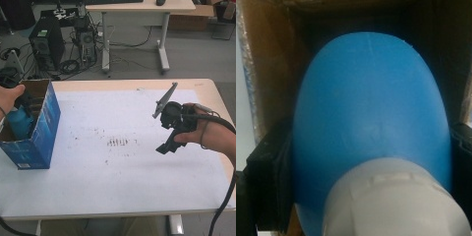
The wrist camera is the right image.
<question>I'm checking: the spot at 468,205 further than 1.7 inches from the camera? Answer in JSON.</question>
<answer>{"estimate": true}</answer>
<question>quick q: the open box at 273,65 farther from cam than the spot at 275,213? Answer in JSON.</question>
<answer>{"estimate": true}</answer>
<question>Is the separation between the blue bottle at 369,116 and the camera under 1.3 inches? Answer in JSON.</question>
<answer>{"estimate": false}</answer>
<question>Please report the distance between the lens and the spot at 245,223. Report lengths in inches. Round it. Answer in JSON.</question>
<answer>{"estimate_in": 2}</answer>
